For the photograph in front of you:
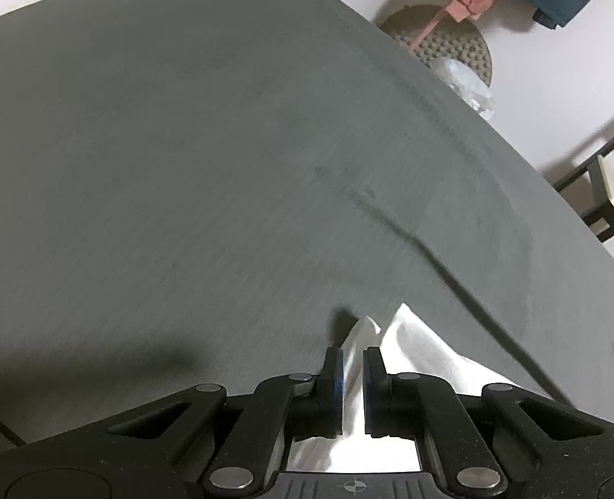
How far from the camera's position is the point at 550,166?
64.43 inches

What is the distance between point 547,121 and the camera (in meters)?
1.546

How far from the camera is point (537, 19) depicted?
4.133 feet

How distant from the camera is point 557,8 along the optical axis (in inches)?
42.98

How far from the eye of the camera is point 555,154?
63.03 inches

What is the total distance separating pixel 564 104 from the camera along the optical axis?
1.469m

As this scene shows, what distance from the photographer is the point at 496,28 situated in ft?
4.755

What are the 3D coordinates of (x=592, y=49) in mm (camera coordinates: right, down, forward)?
(1120, -826, 1285)

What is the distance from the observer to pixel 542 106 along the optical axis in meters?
1.524

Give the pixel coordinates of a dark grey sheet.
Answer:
[158,180]
